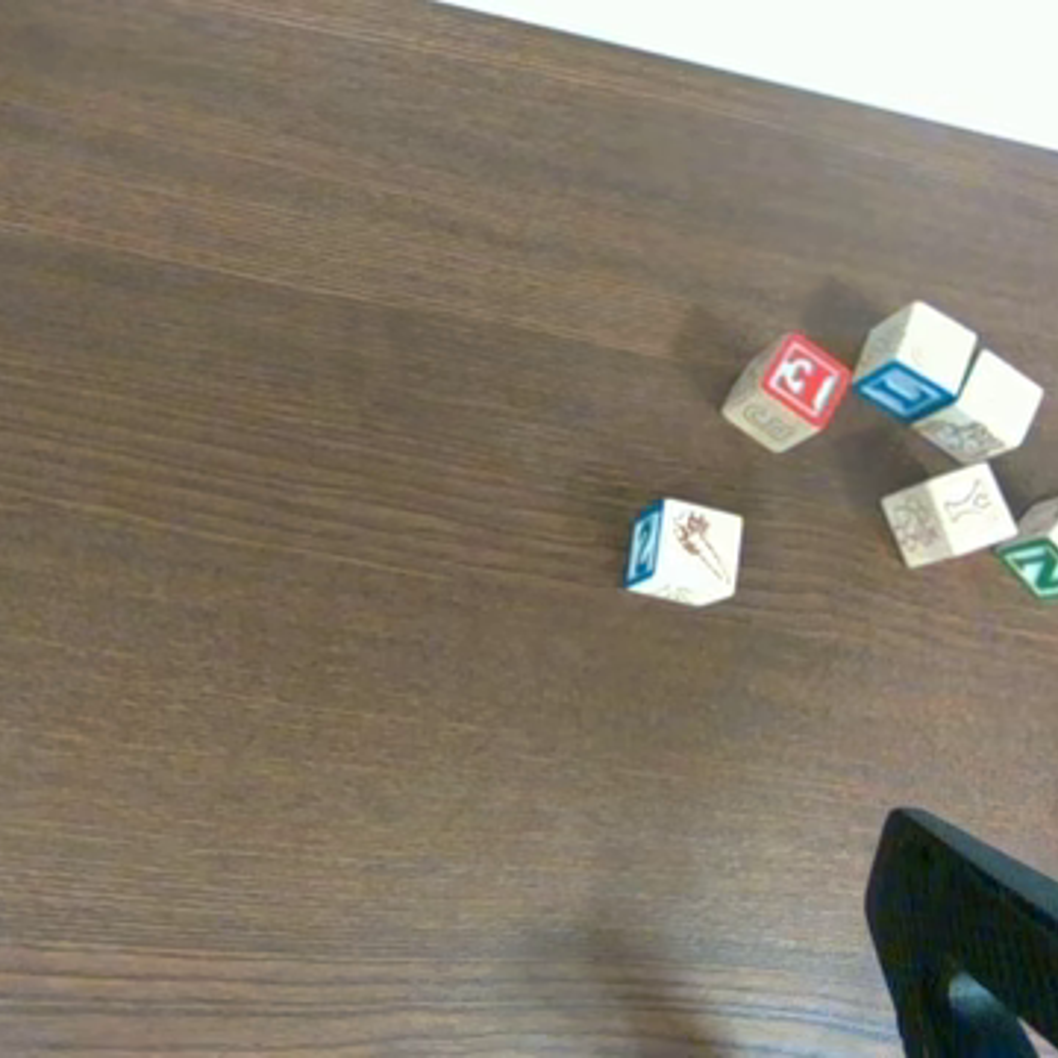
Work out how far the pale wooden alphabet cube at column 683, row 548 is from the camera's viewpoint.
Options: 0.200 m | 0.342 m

0.342 m

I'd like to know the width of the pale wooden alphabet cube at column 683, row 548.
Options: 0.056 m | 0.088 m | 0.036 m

0.036 m

